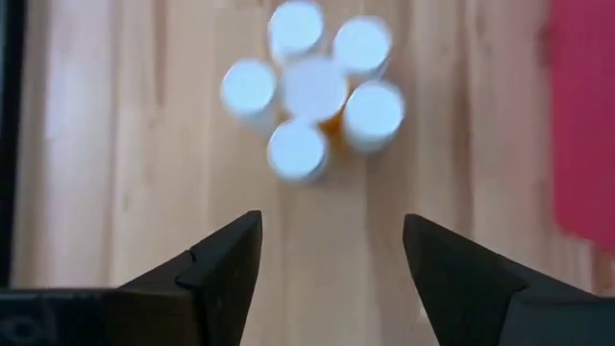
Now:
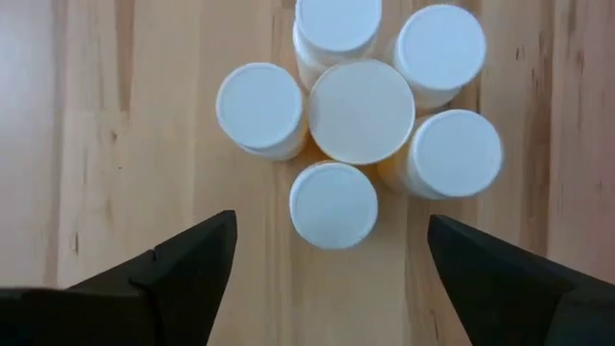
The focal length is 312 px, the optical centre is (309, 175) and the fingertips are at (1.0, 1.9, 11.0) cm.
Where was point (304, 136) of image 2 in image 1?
[281, 108]
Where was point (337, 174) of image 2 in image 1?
[299, 126]
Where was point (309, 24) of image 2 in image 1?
[279, 33]
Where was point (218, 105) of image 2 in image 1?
[224, 86]
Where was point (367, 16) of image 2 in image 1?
[313, 27]
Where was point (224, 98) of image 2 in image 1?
[227, 82]
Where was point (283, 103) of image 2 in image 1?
[264, 83]
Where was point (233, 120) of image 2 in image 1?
[233, 95]
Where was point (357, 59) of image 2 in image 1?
[309, 56]
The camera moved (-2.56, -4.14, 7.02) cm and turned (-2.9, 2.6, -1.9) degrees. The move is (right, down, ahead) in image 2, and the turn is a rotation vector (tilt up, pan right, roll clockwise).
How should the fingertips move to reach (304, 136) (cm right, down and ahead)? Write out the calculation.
Same point in image 1: (281, 108)
Lens distortion: small
With the camera's turn undone = (281, 108) rotated by (2.9, -2.6, 1.9) degrees = (269, 90)
Parallax in y = 90 - 136 = -46 px
Pixels from centre = 90 - 175 = -85 px
Depth = (focal length * move down - pixels from centre * move ahead) / parallax = (312 * (-4.14) - (-85) * 7.02) / (-46) = (-1291.68 - (-596.7)) / (-46) = -694.98 / (-46) = 15.1 cm
Right of the camera = (x - centre x) * depth / focal length = (304 - 309) * 15.1 / 312 = -0.2 cm
Down from the camera = (y - centre y) * depth / focal length = (136 - 175) * 15.1 / 312 = -1.9 cm
From the fingertips = (right, down, depth) - fingertips = (-0.2, -1.9, 15.1) - (1.0, 1.9, 11.0) = (-1.2, -3.8, 4.1) cm
Between the fingers? no
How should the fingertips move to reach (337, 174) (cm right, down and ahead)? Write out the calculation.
Same point in image 1: (299, 126)
Lens distortion: small
With the camera's turn undone = (299, 126) rotated by (2.9, -2.6, 1.9) degrees = (287, 109)
Parallax in y = 109 - 174 = -65 px
Pixels from centre = 109 - 175 = -66 px
Depth = (focal length * move down - pixels from centre * move ahead) / parallax = (312 * (-4.14) - (-66) * 7.02) / (-65) = (-1291.68 - (-463.32)) / (-65) = -828.36 / (-65) = 12.7 cm
Right of the camera = (x - centre x) * depth / focal length = (337 - 309) * 12.7 / 312 = 1.1 cm
Down from the camera = (y - centre y) * depth / focal length = (174 - 175) * 12.7 / 312 = 0.0 cm
From the fingertips = (right, down, depth) - fingertips = (1.1, 0.0, 12.7) - (1.0, 1.9, 11.0) = (0.1, -1.9, 1.7) cm
Between the fingers? no
